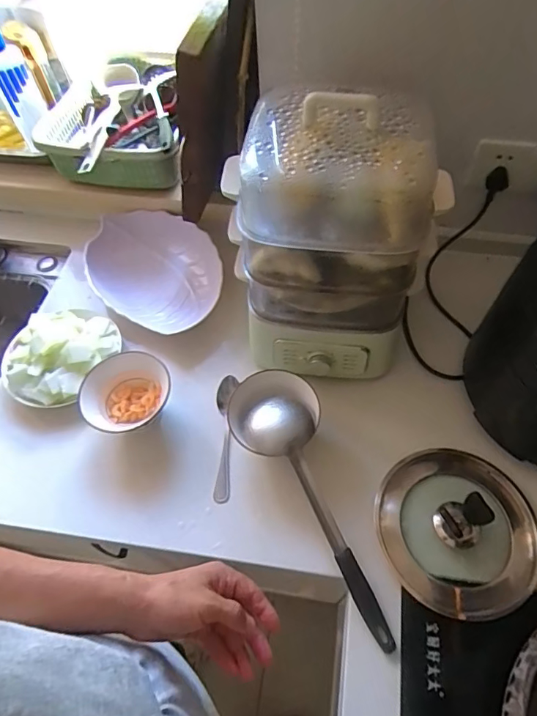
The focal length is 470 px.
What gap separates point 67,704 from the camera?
0.290 metres

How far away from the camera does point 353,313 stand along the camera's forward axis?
0.612 metres

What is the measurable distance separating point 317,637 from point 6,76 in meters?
1.274

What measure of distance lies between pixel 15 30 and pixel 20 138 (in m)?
0.172

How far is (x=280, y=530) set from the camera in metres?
0.612

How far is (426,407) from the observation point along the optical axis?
66.3 cm

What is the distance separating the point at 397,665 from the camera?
0.534 meters

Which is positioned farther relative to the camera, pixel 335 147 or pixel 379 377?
pixel 379 377

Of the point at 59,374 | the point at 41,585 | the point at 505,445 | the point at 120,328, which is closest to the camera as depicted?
the point at 41,585

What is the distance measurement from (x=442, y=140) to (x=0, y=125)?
2.550 ft

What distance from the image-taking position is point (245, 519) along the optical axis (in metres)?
0.622

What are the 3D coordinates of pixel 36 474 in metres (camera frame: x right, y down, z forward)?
(-0.320, 0.161, 0.675)

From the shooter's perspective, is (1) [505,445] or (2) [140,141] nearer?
(1) [505,445]

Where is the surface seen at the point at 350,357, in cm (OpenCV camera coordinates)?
(11.8, -0.2, 66.1)

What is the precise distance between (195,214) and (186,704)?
644 mm

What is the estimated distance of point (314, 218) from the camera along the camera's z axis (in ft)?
1.609

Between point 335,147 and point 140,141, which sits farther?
point 140,141

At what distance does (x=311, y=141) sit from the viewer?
1.585 ft

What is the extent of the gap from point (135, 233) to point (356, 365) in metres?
0.458

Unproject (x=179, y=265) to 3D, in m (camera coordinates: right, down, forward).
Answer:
(-0.155, -0.164, 0.828)

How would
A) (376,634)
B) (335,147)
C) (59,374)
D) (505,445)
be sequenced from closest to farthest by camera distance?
(335,147)
(376,634)
(505,445)
(59,374)

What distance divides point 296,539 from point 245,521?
70 millimetres

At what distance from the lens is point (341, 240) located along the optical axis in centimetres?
51.5
